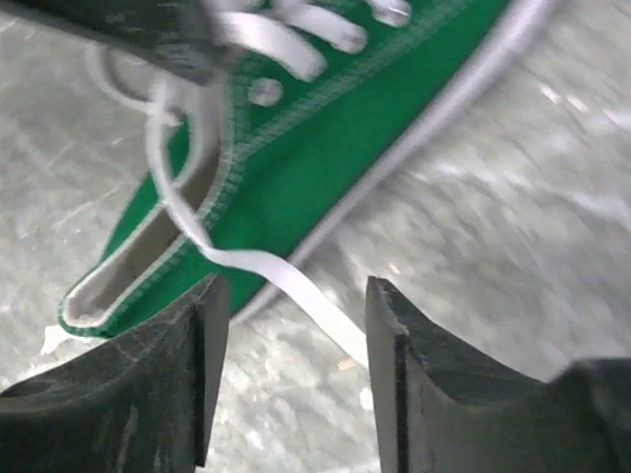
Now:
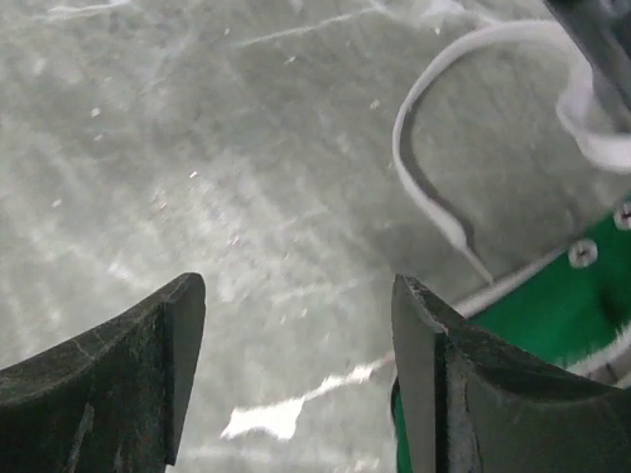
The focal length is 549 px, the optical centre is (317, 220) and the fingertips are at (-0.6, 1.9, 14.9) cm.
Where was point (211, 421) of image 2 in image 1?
[33, 342]
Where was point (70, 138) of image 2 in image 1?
out of view
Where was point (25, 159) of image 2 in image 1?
out of view
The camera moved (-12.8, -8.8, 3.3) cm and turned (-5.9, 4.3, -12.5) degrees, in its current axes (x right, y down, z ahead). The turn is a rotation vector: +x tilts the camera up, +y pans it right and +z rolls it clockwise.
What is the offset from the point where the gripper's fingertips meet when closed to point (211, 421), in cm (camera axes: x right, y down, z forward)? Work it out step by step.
Match in image 1: (33, 342)
Lens distortion: small
With the camera's turn undone = (33, 342) rotated by (5.9, -4.3, 12.5) degrees = (-32, 218)
Disparity in x = -32 - 211 = -243 px
Pixels from centre = -32 - 317 = -349 px
Depth = (focal length * move right - pixels from centre * move ahead) / disparity = (549 * (-12.8) - (-349) * 3.3) / (-243) = (-7027.2 - (-1151.7)) / (-243) = -5875.5 / (-243) = 24.2 cm
Right of the camera = (x - centre x) * depth / focal length = (211 - 317) * 24.2 / 549 = -4.7 cm
Down from the camera = (y - centre y) * depth / focal length = (421 - 220) * 24.2 / 549 = 8.9 cm
From the fingertips = (right, down, depth) - fingertips = (-4.7, 8.9, 24.2) - (-0.6, 1.9, 14.9) = (-4.1, 7.0, 9.3) cm
If I closed now, would that point be between the fingertips? no
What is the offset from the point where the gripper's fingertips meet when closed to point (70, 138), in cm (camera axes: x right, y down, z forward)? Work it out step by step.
Match in image 1: out of view, so can't triangulate
Depth by eye: about 24.0 cm
Right of the camera = (x - centre x) * depth / focal length = (70 - 317) * 24.0 / 549 = -10.8 cm
Down from the camera = (y - centre y) * depth / focal length = (138 - 220) * 24.0 / 549 = -3.6 cm
From the fingertips = (right, down, depth) - fingertips = (-10.8, -3.6, 24.0) - (-0.6, 1.9, 14.9) = (-10.2, -5.5, 9.1) cm
If I closed now, would that point be between the fingertips? no
